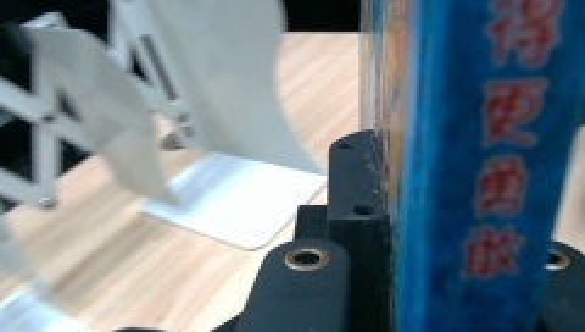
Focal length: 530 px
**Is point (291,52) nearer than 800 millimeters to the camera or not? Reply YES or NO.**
YES

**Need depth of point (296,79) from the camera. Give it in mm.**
580 millimeters, roughly.

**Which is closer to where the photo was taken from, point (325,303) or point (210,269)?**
That would be point (325,303).

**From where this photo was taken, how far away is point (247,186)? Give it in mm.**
Around 422 millimeters.

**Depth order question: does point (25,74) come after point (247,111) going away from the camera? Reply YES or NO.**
YES

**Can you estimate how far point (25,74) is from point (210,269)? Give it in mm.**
1567 millimeters

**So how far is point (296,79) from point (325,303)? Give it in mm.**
My estimate is 524 millimeters.

